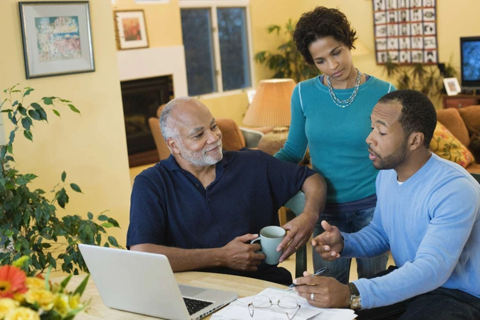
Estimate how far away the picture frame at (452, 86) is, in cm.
708.6
